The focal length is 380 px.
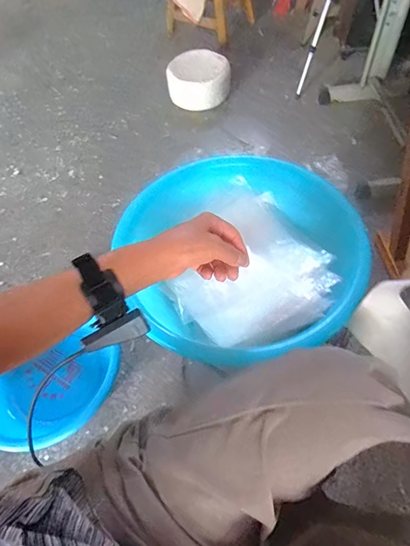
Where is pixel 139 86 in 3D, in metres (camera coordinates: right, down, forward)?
(-0.248, -0.708, 1.460)

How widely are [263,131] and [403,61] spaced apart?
0.594 meters

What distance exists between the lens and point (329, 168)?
45.19 inches

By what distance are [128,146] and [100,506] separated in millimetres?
1145

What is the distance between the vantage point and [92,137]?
1324 millimetres

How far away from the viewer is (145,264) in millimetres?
394

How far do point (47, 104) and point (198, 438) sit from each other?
4.752 ft

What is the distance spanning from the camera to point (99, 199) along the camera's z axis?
1.183 meters

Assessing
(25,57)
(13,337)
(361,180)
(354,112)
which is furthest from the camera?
(25,57)

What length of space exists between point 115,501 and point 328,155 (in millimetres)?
1106

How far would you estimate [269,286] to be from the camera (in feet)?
1.884

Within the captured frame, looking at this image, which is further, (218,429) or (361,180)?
(361,180)

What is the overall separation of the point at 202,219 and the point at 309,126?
1.009 m

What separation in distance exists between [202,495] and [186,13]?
1700 mm

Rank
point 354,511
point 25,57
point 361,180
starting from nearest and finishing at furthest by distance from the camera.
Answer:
point 354,511
point 361,180
point 25,57

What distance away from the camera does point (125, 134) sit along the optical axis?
4.353ft

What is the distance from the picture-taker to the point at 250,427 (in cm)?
36.3

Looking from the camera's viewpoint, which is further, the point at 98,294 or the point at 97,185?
the point at 97,185

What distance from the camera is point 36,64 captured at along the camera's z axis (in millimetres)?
1602

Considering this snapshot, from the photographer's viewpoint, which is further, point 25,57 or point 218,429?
point 25,57

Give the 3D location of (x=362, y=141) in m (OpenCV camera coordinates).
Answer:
(0.497, -0.413, 1.211)

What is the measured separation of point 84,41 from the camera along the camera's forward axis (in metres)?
1.642

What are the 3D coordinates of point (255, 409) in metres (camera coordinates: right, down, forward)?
(0.048, 0.129, 0.363)
